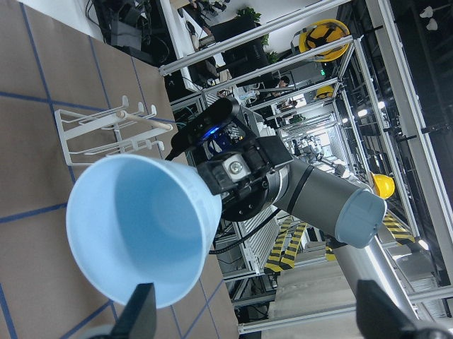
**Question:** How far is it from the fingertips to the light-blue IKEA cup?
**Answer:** 108mm

